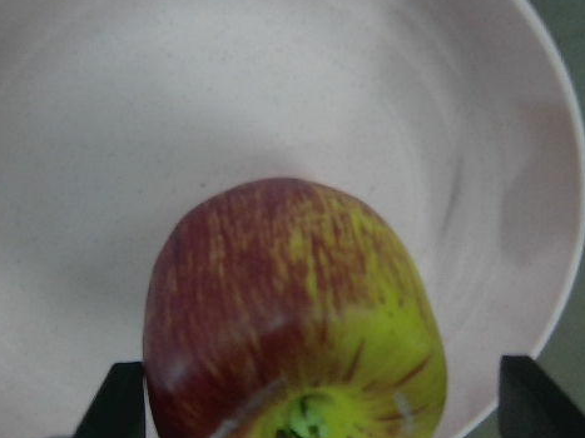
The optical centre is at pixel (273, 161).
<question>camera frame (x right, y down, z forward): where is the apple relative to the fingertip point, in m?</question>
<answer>-0.008, -0.023, -0.050</answer>
